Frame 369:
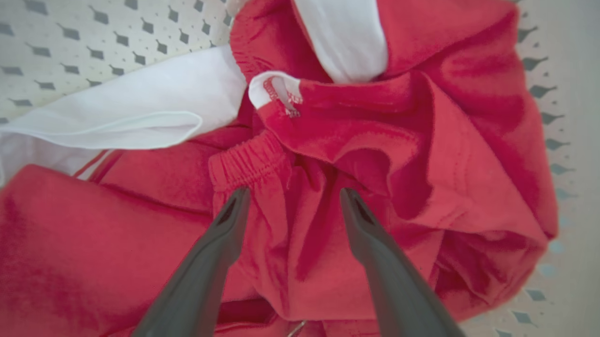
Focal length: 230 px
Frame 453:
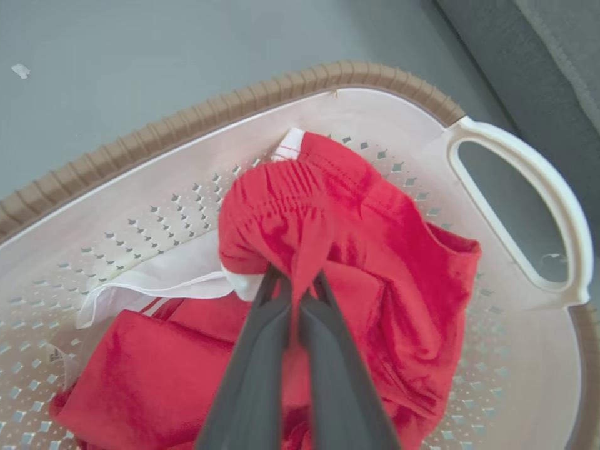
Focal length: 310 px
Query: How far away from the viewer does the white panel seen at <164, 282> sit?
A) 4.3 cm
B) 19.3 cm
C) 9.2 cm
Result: B)
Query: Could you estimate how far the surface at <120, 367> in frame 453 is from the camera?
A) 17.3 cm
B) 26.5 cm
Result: A)
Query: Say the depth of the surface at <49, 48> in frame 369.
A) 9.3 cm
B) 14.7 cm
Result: A)
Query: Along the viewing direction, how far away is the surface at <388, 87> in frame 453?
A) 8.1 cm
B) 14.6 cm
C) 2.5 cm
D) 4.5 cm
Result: B)
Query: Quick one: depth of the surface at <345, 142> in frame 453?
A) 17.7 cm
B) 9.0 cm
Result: A)
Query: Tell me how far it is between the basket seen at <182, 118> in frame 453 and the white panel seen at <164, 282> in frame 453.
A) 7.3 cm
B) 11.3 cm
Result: B)
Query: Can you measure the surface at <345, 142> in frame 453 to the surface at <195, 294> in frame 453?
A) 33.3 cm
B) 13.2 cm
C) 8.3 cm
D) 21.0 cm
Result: B)
